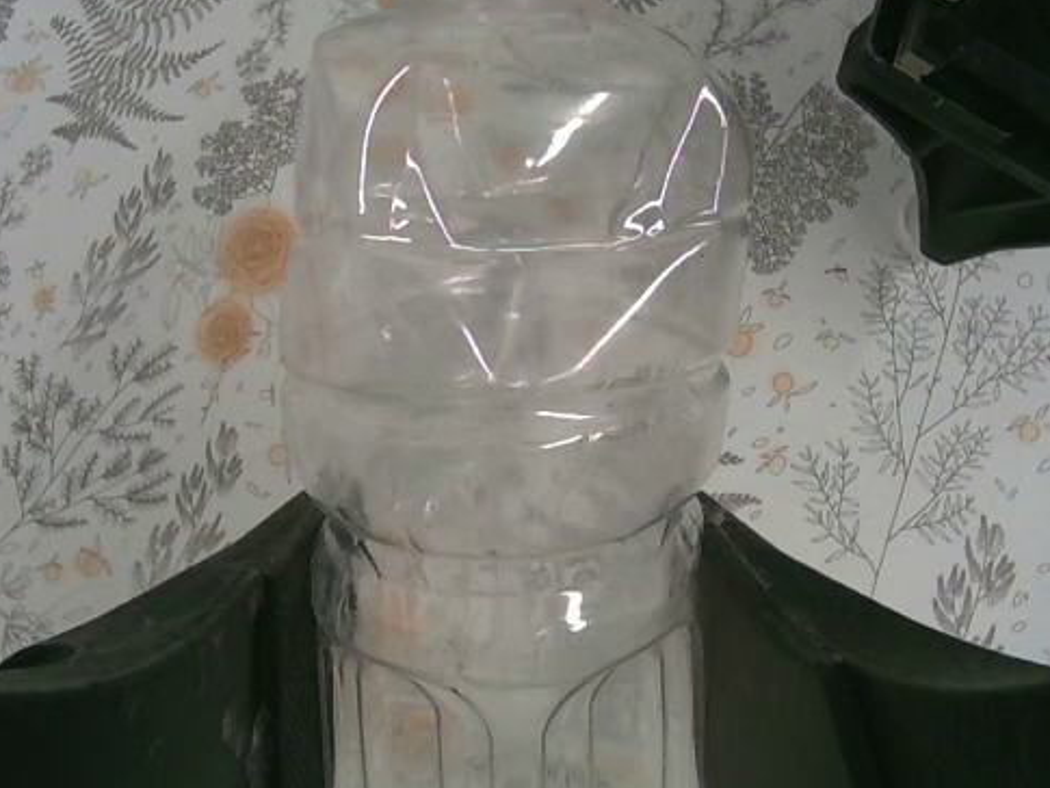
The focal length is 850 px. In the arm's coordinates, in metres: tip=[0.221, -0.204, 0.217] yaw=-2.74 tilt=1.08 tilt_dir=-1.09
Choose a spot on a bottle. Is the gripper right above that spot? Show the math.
Bottle: at (516, 276)
Going straight down, the gripper lands at: (511, 498)
Gap right in the picture ~ 0.011 m
Gap up in the picture ~ 0.017 m
Picture right, in the arm's axes = (cos(yaw), sin(yaw)) = (cos(-2.74), sin(-2.74)) = (-0.920, -0.391)
Picture up, in the arm's axes = (-sin(yaw), cos(yaw)) = (0.391, -0.920)
Move = gap right * picture right + gap up * picture up = 0.011 * (-0.920, -0.391) + 0.017 * (0.391, -0.920) = (-0.003, -0.020) m
Target = tip + move = (0.221, -0.204) + (-0.003, -0.020) = (0.218, -0.224) m
Distance to move = sqrt((-0.003)**2 + (-0.020)**2) = 0.02022 m
Lined up (within 0.02 m)? 0.02022 >= 0.02, so no
